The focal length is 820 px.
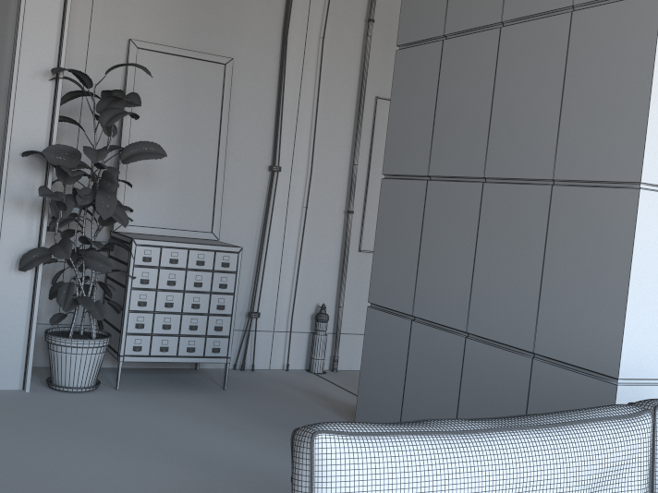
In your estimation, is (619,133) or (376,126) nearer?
(619,133)

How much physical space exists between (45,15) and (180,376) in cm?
273

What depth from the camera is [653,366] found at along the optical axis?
3.56 meters

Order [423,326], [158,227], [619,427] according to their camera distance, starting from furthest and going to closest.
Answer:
[158,227]
[423,326]
[619,427]

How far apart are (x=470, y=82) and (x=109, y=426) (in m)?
2.79

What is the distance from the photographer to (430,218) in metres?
4.72

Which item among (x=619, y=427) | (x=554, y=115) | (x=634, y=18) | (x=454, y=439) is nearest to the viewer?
(x=454, y=439)

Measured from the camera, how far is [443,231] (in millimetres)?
4600

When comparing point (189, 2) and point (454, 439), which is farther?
point (189, 2)

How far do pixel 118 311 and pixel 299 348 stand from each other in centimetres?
180

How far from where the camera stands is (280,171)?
21.5ft

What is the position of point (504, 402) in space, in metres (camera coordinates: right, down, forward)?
(0.85, 0.76, 4.07)

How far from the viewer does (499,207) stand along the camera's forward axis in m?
4.19

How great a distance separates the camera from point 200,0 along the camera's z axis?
20.2ft

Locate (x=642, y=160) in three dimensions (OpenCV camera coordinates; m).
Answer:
(1.30, -0.36, 3.42)

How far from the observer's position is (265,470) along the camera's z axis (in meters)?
4.23

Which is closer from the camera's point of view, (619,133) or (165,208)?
(619,133)

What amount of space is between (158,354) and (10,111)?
1872 mm

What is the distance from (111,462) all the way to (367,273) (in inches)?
135

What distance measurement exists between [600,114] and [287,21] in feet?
11.3

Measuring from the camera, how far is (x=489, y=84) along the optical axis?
4.33 metres

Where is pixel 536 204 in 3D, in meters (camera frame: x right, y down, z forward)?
(0.99, -0.20, 3.96)

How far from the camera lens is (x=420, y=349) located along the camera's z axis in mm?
4705
